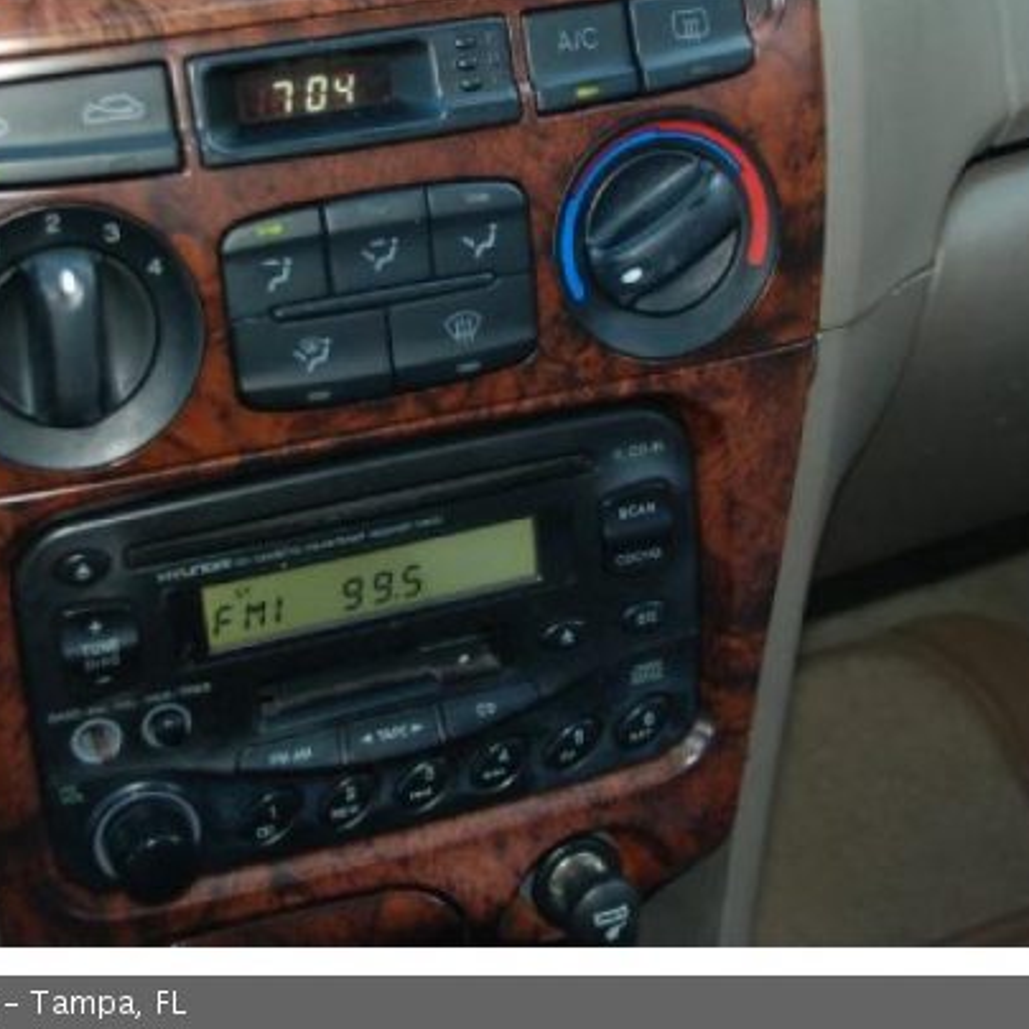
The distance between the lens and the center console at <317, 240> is 94.8cm.
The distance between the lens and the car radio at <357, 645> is 100.3cm.
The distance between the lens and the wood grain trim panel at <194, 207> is 93.5cm.
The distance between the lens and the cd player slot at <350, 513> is 98.4cm.
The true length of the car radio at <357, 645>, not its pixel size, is 18.7cm.
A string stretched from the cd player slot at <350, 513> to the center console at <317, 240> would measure 8.2cm.
